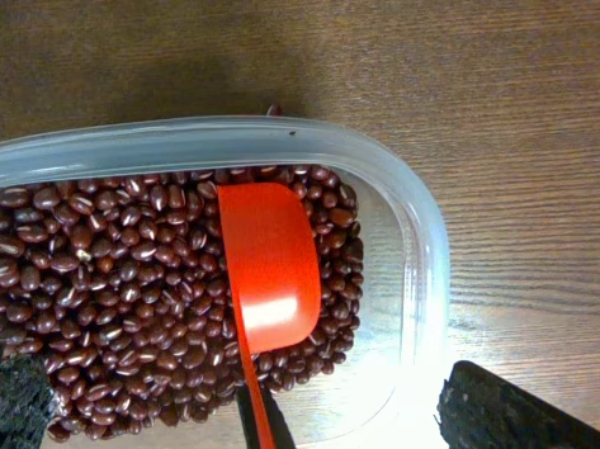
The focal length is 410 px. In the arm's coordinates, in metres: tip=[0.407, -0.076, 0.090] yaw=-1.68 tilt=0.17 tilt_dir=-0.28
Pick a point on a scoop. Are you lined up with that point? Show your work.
Scoop: pixel (273, 270)
Where the gripper would land: (248, 312)
Error right in the image ≈ 0.008 m
Error up in the image ≈ 0.013 m
Image right, in the arm's axes = (cos(yaw), sin(yaw)) = (cos(-1.68), sin(-1.68)) = (-0.109, -0.994)
Image up, in the arm's axes = (-sin(yaw), cos(yaw)) = (0.994, -0.109)
Move = error right × image right + error up × image up = 0.008 × (-0.109, -0.994) + 0.013 × (0.994, -0.109) = (0.012, -0.009) m
Goal = tip + move = (0.407, -0.076) + (0.012, -0.009) = (0.419, -0.085) m
Length of the move = √(0.012² + (-0.009)²) = 0.015 m
Lined up (within 0.02 m)? 0.015 < 0.02, so yes
